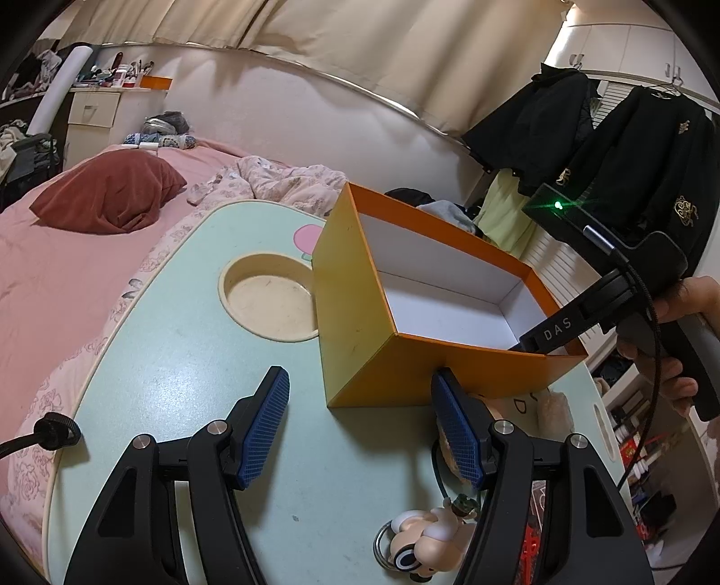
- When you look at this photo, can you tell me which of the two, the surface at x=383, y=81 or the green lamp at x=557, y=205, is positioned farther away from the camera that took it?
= surface at x=383, y=81
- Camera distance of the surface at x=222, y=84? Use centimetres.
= 96.7
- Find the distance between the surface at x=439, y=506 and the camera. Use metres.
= 0.114
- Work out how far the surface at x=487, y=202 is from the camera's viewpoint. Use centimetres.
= 116.2
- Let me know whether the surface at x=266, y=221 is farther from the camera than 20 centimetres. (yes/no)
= Yes
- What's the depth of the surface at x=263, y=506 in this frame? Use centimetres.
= 8.5
